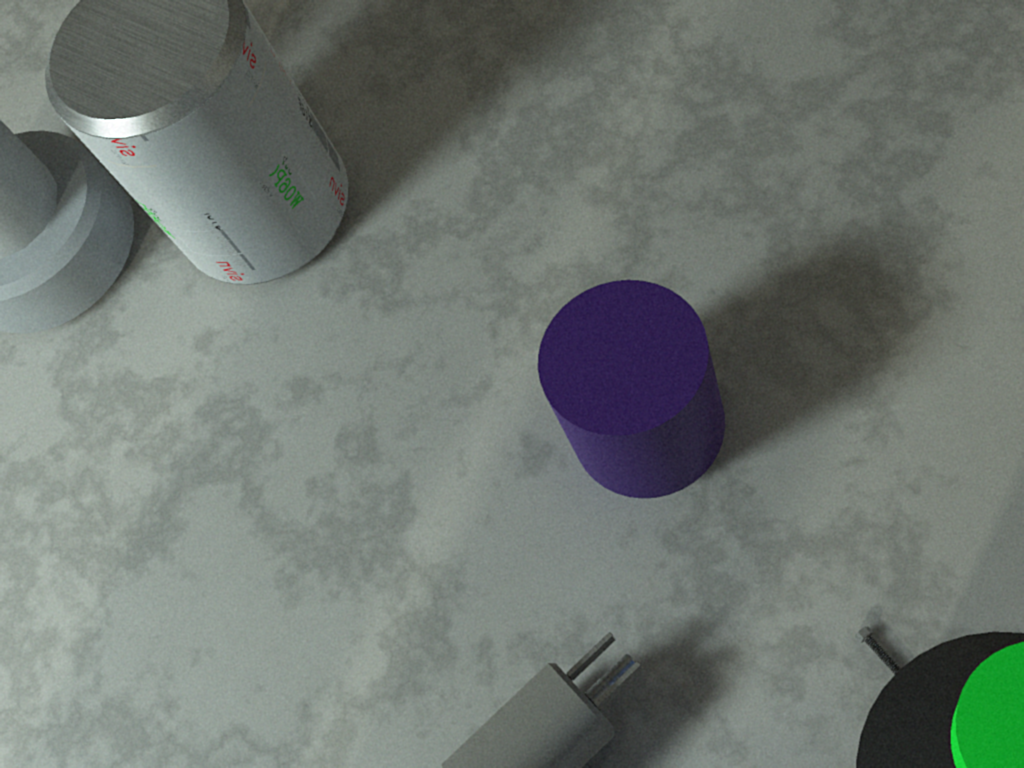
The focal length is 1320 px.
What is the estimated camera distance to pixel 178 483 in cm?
49.9

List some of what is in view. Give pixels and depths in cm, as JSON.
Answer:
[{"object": "plug", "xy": [549, 719], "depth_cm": 39.2}, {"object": "bolt", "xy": [876, 648], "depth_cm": 41.2}]

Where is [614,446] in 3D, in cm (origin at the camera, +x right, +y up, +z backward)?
(3.2, -1.9, -41.1)

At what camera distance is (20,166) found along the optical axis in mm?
503

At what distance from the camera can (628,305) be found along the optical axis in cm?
42.0

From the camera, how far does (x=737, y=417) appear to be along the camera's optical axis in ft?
1.50

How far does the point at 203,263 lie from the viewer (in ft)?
1.70

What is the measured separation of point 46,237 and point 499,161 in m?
0.18

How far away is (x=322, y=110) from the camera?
55.8 centimetres

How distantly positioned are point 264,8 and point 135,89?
0.17 m

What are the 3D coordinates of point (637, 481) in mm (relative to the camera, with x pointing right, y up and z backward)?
(42, -32, -438)

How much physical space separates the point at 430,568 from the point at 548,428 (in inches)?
2.55

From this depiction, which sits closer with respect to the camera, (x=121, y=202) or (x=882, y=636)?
(x=882, y=636)

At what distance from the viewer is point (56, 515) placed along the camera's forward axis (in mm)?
506

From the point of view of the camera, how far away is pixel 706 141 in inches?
19.97

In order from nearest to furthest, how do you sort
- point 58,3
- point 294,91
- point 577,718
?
point 577,718
point 294,91
point 58,3

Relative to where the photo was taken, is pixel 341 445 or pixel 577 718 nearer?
pixel 577 718
